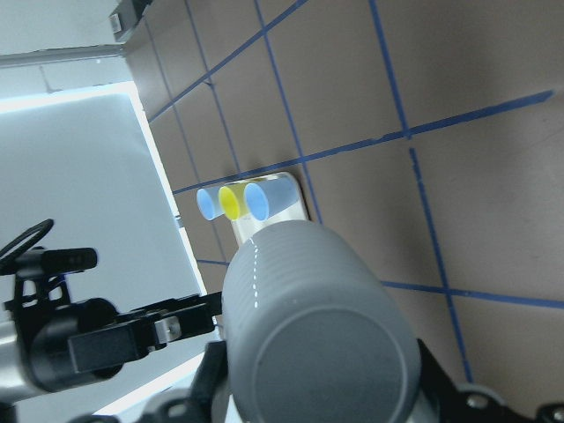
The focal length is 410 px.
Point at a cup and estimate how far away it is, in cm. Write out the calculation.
Position in the image: (269, 197)
Endpoints: (247, 205), (296, 188)
Apparent size = √((296 − 247)² + (205 − 188)²) = 52 px
True size ≈ 10.2 cm
Depth = focal length × true size / apparent size = 410 × 10.2 / 52 = 80.4 cm
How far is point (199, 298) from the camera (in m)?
0.39
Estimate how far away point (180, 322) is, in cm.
32.0
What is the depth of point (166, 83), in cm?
112.3
